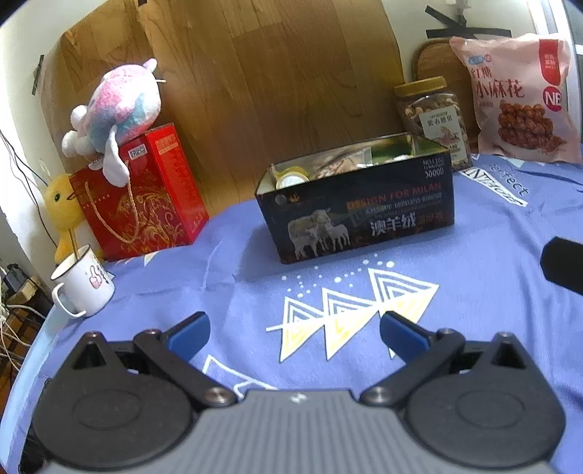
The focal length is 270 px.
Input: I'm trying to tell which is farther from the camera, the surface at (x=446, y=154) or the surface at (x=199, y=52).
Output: I think the surface at (x=199, y=52).
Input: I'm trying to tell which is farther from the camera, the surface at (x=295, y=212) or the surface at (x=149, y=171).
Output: I think the surface at (x=149, y=171).
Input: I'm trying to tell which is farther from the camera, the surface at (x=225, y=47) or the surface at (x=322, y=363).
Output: I think the surface at (x=225, y=47).
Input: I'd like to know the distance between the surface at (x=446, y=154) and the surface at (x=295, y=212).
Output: About 6.3 inches apart.
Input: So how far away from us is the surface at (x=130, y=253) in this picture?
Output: Roughly 16.4 inches.
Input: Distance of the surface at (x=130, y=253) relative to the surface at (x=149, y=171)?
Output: Estimated: 6.4 inches.
